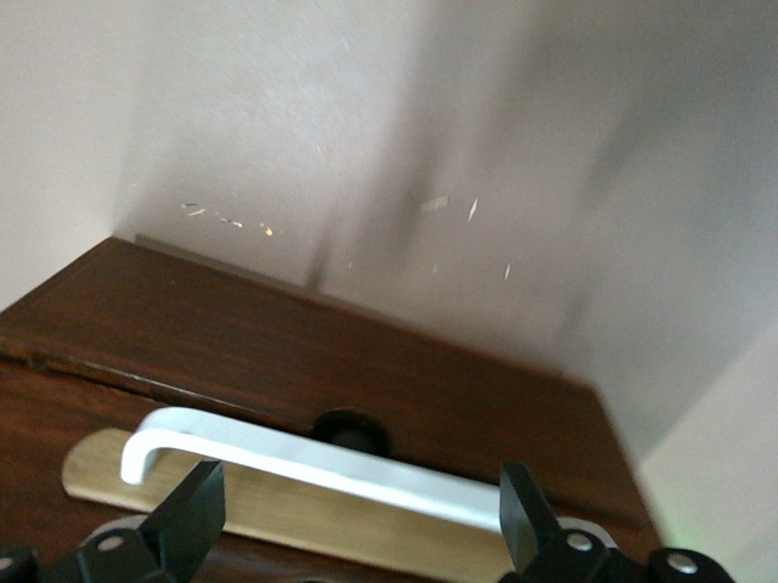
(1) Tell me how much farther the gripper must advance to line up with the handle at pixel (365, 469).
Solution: It's 7 mm.
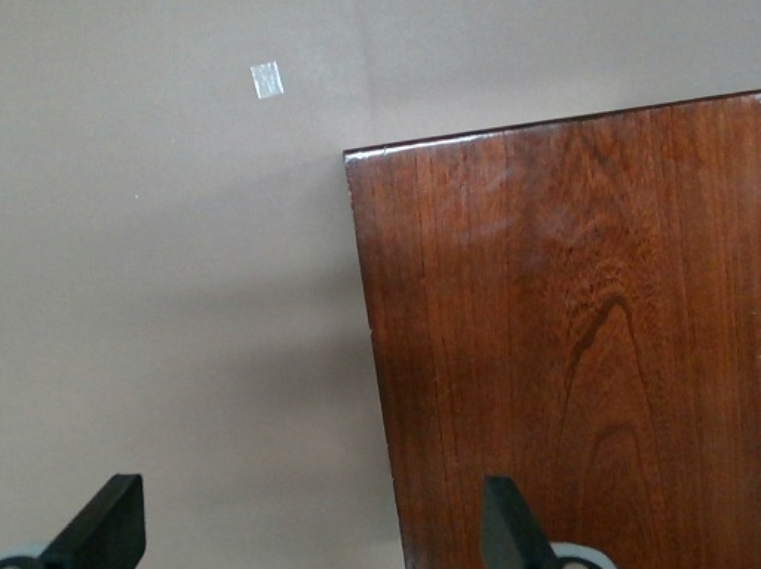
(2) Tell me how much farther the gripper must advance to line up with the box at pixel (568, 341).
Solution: It's 202 mm.
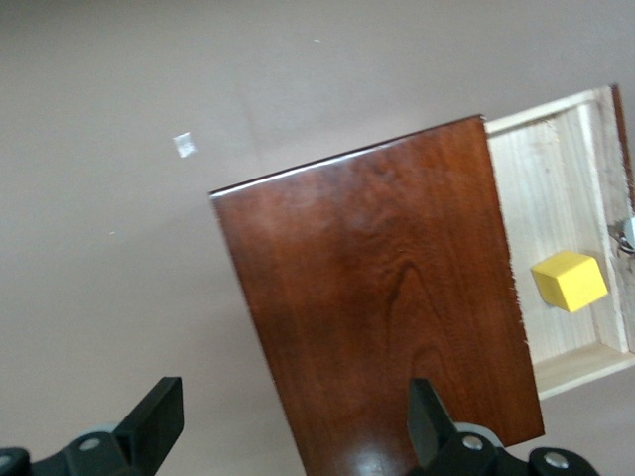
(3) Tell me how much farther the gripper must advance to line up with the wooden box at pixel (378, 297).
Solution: It's 202 mm.
